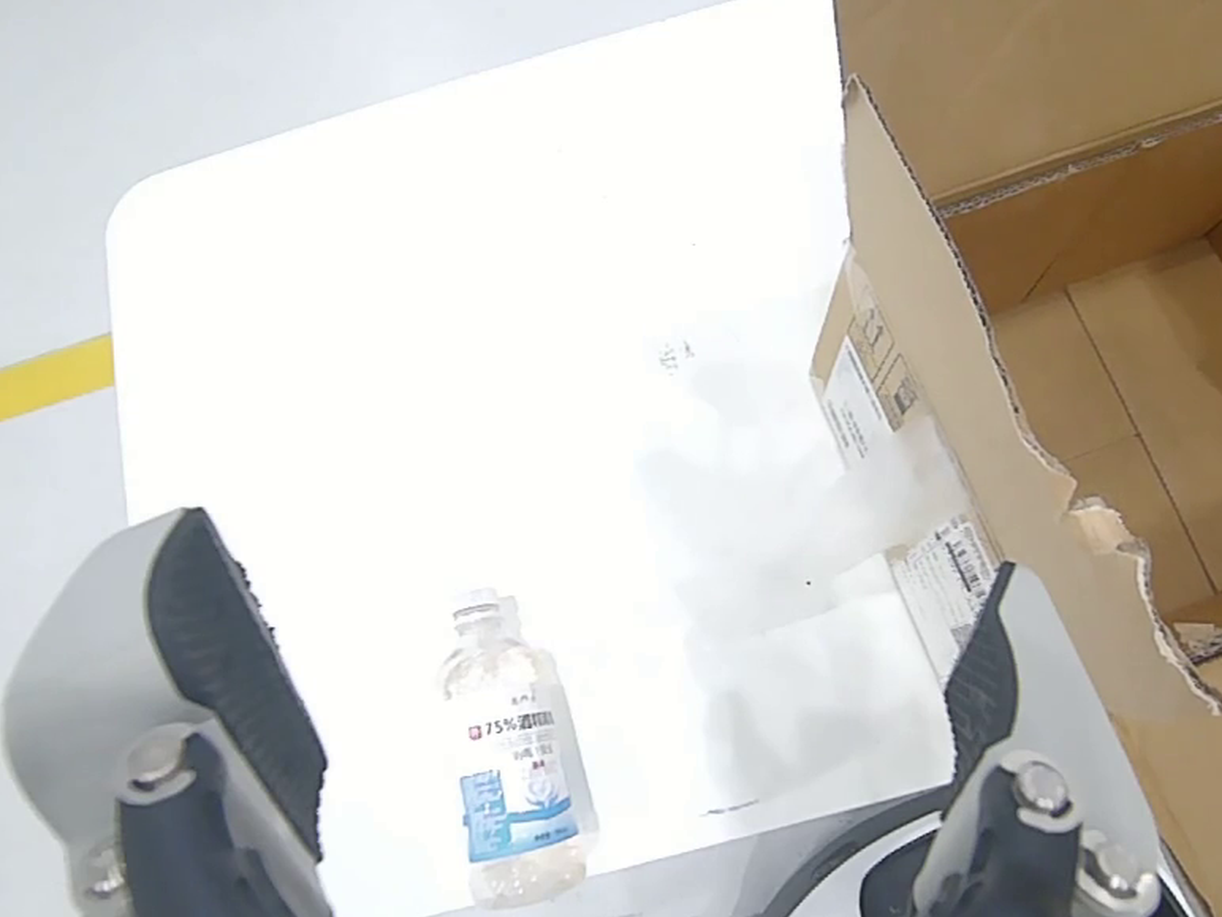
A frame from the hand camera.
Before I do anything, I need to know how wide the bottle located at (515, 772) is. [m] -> I'd put it at 0.069 m.
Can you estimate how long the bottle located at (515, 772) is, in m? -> I'd say 0.178 m.
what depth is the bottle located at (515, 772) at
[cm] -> It's 42.1 cm away.
